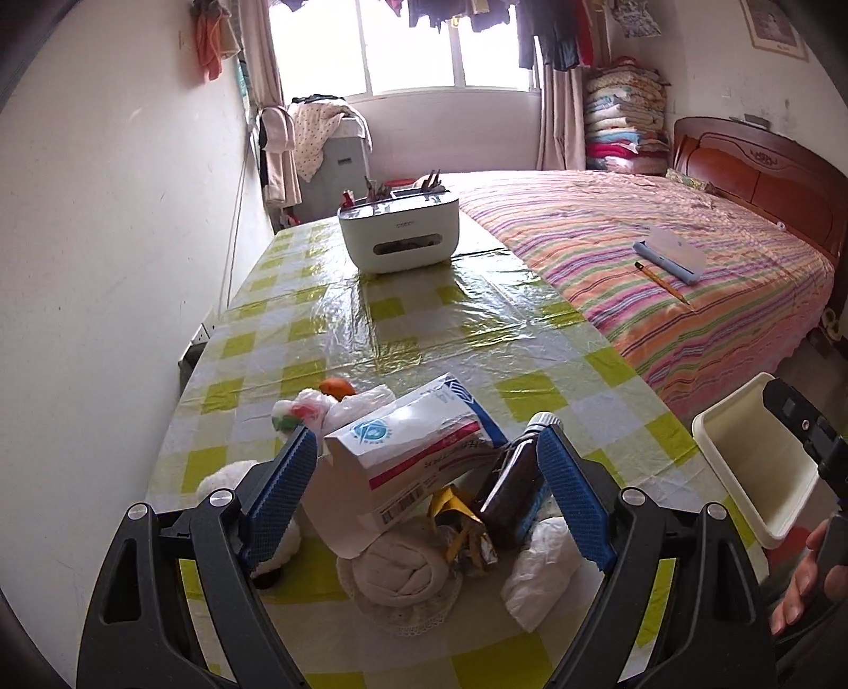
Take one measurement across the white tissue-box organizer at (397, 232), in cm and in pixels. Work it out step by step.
Real size ≈ 19.0 cm
Edges: (343, 238), (459, 221)
Apparent size = sqrt((459 - 343)^2 + (238 - 221)^2) = 117 px
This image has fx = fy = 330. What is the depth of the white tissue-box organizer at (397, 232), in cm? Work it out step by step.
Depth = focal length * real size / apparent size = 330 * 19.0 / 117 = 53.6 cm
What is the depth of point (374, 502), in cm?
16.9
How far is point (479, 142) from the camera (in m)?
2.374
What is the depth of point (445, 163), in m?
2.440
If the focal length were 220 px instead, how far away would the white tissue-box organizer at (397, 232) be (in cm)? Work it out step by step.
Depth = focal length * real size / apparent size = 220 * 19.0 / 117 = 35.7 cm
